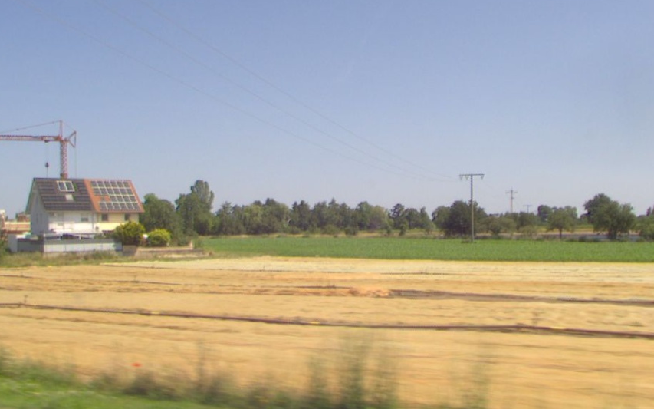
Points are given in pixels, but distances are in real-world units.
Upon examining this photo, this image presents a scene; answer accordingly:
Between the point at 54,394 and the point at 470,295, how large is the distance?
22869 millimetres

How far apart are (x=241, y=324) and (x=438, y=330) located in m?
5.07

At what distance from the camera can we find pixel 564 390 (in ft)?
34.6

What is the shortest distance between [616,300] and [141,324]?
17.1 meters

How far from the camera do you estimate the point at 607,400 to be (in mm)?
9683

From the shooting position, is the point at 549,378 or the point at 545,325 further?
the point at 545,325

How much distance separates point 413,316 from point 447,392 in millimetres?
11350

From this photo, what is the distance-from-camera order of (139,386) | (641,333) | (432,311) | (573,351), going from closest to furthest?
1. (139,386)
2. (573,351)
3. (641,333)
4. (432,311)

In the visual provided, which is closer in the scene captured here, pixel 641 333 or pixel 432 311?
pixel 641 333

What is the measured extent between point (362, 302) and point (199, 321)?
25.8ft

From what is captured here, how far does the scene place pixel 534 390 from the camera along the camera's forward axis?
33.5 ft

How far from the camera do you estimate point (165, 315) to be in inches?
893

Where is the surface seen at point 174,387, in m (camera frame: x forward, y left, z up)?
(9.31, 1.92, -2.21)

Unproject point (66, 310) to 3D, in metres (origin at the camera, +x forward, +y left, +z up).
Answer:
(23.80, 8.38, -3.26)

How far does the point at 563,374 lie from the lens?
38.0ft

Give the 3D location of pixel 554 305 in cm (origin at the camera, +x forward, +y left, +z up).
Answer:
(2449, -739, -316)

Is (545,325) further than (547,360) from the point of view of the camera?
Yes

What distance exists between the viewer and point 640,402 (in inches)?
373

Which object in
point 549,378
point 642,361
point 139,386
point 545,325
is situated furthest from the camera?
point 545,325

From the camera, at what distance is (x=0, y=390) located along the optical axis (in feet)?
31.7

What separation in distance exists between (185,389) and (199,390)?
31cm

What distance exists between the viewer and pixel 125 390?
32.2 ft

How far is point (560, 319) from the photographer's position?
19654 mm
